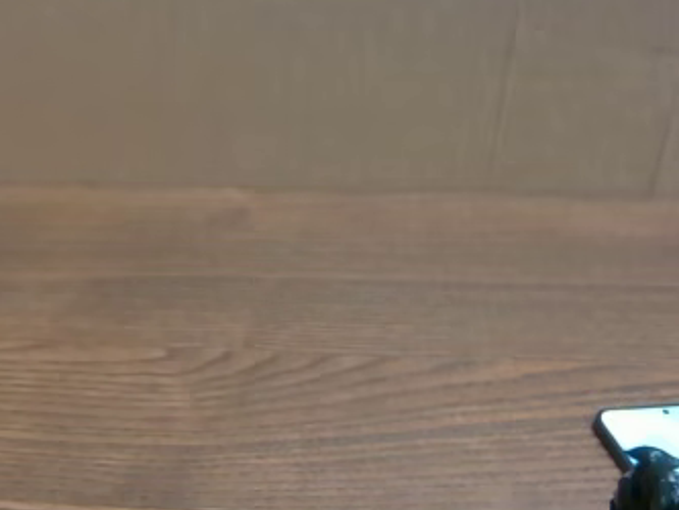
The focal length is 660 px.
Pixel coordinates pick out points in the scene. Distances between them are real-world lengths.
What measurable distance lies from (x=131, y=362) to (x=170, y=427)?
62 mm

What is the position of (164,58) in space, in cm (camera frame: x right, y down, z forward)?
(-15.3, -17.0, 56.4)

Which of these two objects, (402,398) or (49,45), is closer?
(402,398)

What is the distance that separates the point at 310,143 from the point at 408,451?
0.339 metres

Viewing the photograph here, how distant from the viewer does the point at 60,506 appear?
0.288 metres

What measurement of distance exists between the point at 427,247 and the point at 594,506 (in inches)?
9.84

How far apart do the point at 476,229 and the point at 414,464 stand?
0.272 meters

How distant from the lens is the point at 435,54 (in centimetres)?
57.5

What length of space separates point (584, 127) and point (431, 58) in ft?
0.491

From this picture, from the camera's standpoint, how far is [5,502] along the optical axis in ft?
0.941

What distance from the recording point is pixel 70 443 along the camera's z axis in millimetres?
322

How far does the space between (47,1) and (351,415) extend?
43.1 centimetres

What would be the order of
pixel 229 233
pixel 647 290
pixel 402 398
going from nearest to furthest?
pixel 402 398 < pixel 647 290 < pixel 229 233

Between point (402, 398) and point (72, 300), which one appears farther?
point (72, 300)

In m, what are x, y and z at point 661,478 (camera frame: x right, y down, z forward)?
(0.042, 0.030, 0.093)

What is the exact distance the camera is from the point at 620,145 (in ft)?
2.027

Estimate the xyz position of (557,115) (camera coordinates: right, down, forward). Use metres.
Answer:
(0.186, -0.120, 0.603)

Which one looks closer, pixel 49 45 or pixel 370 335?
pixel 370 335

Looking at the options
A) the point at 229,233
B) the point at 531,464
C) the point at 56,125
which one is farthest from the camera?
the point at 56,125

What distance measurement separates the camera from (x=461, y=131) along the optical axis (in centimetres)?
60.6

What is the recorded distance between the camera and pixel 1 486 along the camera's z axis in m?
0.295

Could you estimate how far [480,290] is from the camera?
1.560 feet

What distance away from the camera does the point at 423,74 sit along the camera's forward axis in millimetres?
581
